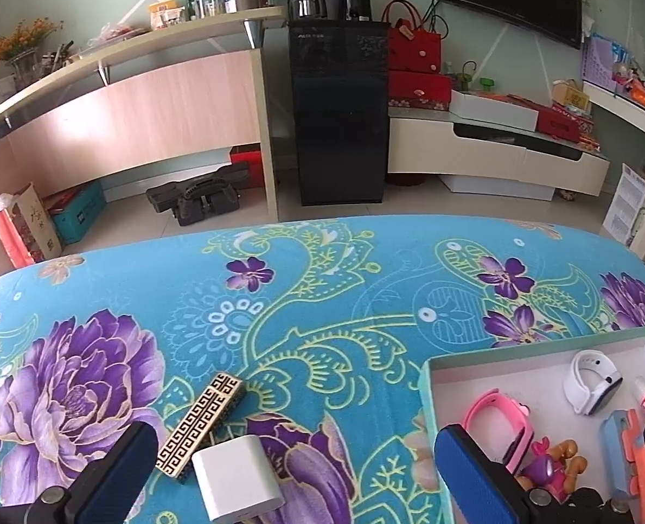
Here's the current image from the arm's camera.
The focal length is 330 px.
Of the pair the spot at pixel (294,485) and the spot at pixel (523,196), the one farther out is the spot at pixel (523,196).
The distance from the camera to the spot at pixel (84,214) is 126.4 centimetres.
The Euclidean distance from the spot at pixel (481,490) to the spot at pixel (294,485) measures 13.2 centimetres.
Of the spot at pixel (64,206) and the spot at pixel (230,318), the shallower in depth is the spot at pixel (230,318).
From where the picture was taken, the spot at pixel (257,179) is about 134.8 centimetres away.
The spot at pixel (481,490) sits 6.8 centimetres from the camera.
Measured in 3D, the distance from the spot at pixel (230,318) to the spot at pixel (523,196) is 164.2 centimetres.
